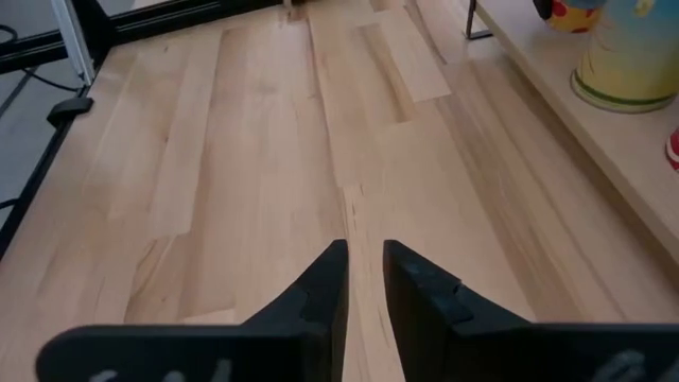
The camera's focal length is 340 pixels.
10 cm: is the surface at (440, 186) farther than that from the camera? Yes or no?
Answer: yes
Work out how far the yellow-labelled can at (637, 53) is from the surface at (514, 55). I need it in cm. Use a full sentence.
Answer: The actual distance between the yellow-labelled can at (637, 53) and the surface at (514, 55) is close to 11.3 cm.
What's the camera's distance to the surface at (188, 236), in cm? Use a full sentence.
Answer: The surface at (188, 236) appears at a camera distance of 30.9 cm.
If I drew a straight line from the surface at (541, 245) to the surface at (145, 309), how long would it be, in cm? Use a full sentence.
Answer: The surface at (541, 245) and the surface at (145, 309) sit about 30.7 cm from each other.
